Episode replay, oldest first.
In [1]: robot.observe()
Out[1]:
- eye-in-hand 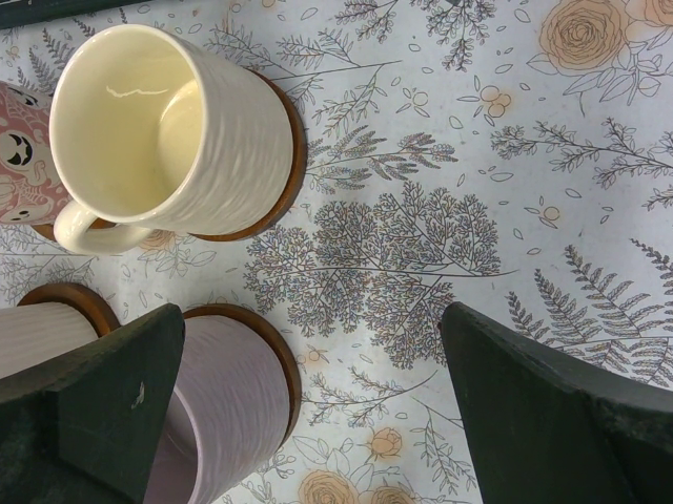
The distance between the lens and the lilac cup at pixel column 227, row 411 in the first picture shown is twenty-one centimetres.
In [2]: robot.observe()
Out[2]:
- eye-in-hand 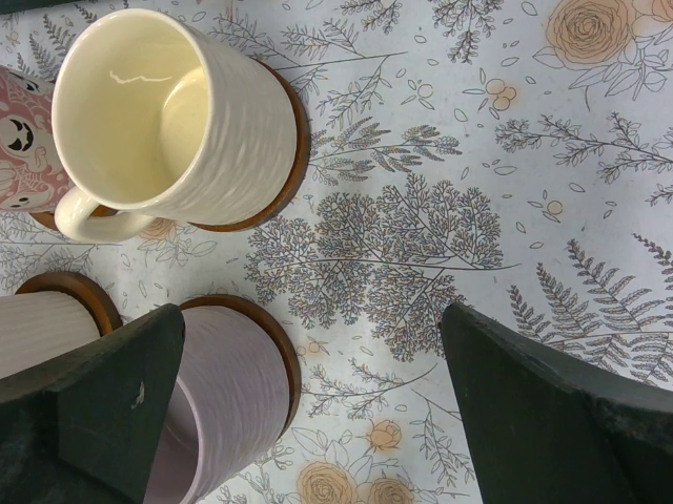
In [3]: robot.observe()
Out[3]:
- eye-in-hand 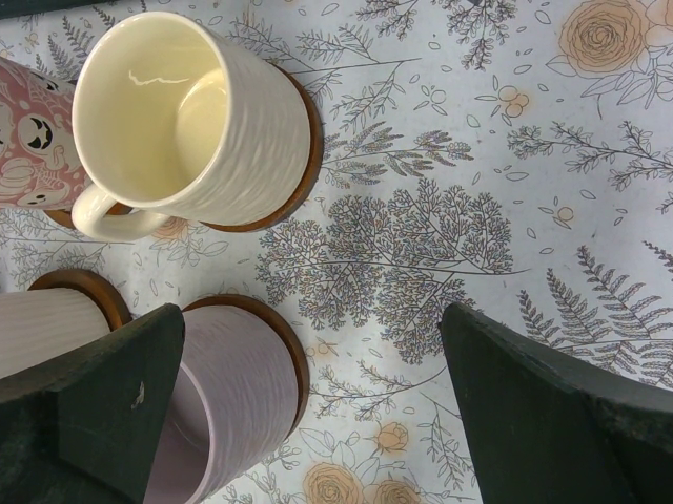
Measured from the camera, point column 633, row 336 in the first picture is twenty-four centimetres away.
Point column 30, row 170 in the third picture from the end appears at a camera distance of twenty-five centimetres.
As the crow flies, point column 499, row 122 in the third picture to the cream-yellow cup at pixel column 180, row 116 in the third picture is nineteen centimetres.
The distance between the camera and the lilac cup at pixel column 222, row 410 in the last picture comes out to twenty centimetres.
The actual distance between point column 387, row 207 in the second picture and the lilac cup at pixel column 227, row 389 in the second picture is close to thirteen centimetres.
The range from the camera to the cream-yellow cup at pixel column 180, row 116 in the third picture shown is twenty-eight centimetres.
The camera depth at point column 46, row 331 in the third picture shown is twenty-seven centimetres.
